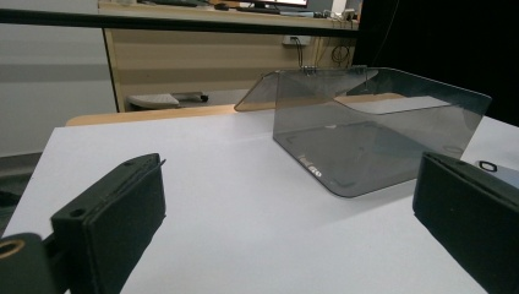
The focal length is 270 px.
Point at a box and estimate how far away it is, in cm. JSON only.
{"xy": [361, 118], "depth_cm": 24.0}
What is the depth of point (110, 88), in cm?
126.0
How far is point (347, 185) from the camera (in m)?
0.274
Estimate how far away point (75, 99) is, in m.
1.218
